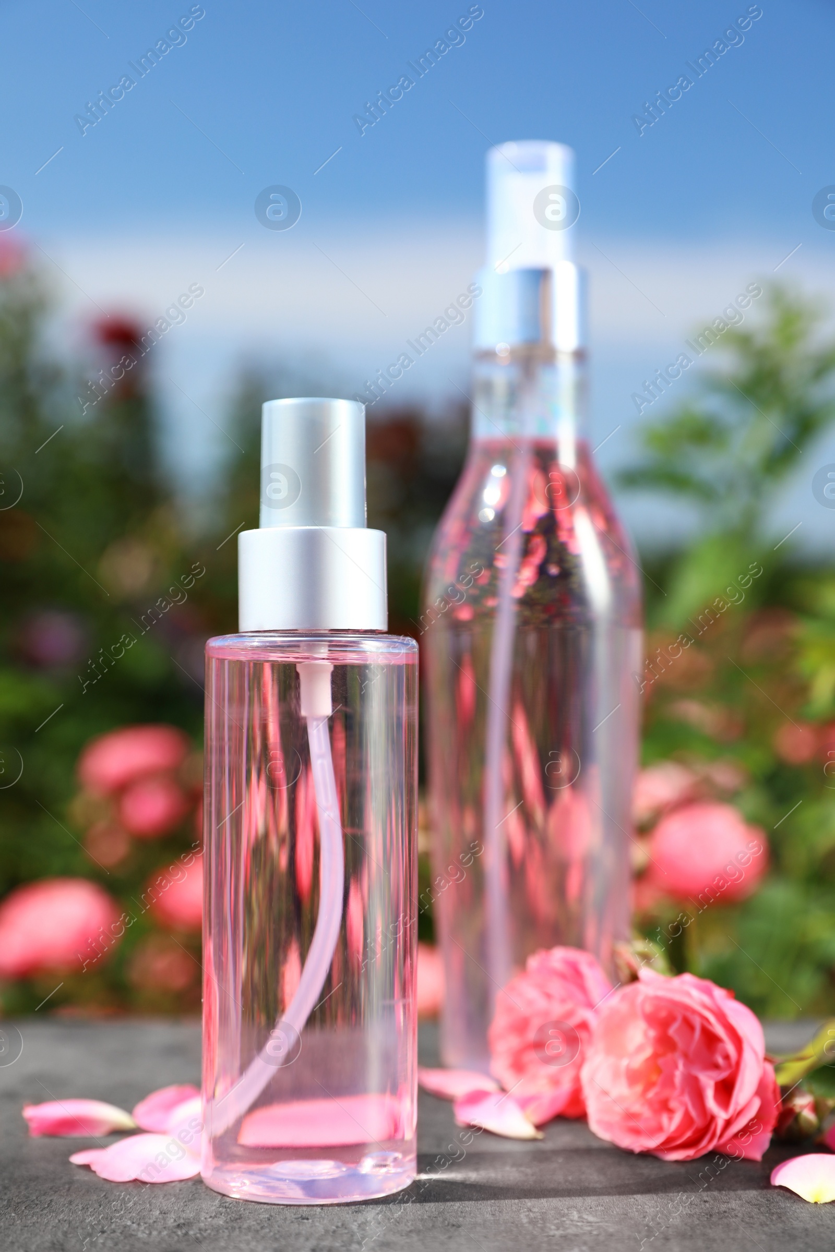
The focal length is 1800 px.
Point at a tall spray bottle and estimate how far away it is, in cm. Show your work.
Position in the image: (527, 630)
Edge pixels: (484, 1068), (534, 142)
Size in the image = √((534 − 484)² + (1068 − 142)²) = 927 px
Physical size ≈ 20.3 cm
Depth = focal length × physical size / size in the image = 1800 × 20.3 / 927 = 39.4 cm
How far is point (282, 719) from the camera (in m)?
0.319
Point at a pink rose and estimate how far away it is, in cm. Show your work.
Position in the image: (680, 1071)
Edge pixels: (600, 1015), (770, 1136)
Size in the image = √((770 − 600)² + (1136 − 1015)²) = 209 px
Physical size ≈ 3.8 cm
Depth = focal length × physical size / size in the image = 1800 × 3.8 / 209 = 32.7 cm
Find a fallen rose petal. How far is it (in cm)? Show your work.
Position in the image: (142, 1159)
Edge pixels: (70, 1158), (199, 1161)
Size in the image = √((199 − 70)² + (1161 − 1158)²) = 129 px
Physical size ≈ 2.4 cm
Depth = focal length × physical size / size in the image = 1800 × 2.4 / 129 = 33.5 cm
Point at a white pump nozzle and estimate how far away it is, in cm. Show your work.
Position in the image: (311, 525)
Edge pixels: (311, 627), (313, 399)
Size in the image = √((313 − 311)² + (627 − 399)²) = 228 px
Physical size ≈ 4.0 cm
Depth = focal length × physical size / size in the image = 1800 × 4.0 / 228 = 31.6 cm
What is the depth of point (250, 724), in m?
0.321
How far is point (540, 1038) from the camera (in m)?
0.360
